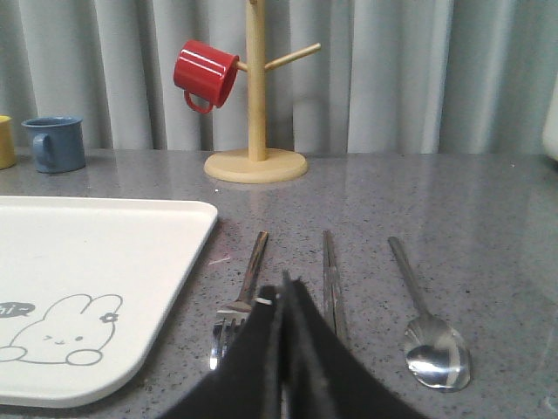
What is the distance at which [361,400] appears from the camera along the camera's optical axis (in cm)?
6.5

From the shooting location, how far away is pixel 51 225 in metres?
0.43

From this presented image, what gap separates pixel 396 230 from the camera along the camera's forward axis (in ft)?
1.38

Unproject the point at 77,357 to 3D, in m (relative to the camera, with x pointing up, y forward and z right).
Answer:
(-0.092, 0.253, -0.116)

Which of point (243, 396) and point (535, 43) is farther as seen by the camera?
point (535, 43)

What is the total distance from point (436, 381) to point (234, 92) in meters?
0.55

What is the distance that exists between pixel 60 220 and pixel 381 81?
484mm

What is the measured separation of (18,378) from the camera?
23.8 cm

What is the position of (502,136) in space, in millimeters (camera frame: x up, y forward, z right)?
(101, 699, 366)

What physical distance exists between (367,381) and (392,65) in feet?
2.14

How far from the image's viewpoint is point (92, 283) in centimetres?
32.8

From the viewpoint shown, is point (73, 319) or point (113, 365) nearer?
point (113, 365)

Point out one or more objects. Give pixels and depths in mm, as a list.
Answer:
- spoon (432, 335): 270 mm
- fork (240, 301): 301 mm

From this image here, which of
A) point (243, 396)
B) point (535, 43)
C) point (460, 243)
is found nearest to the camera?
point (243, 396)

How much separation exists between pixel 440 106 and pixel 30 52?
2.153 feet

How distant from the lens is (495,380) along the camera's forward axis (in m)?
0.24

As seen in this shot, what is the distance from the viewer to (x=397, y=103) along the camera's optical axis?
2.250ft

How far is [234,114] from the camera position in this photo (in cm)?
70.5
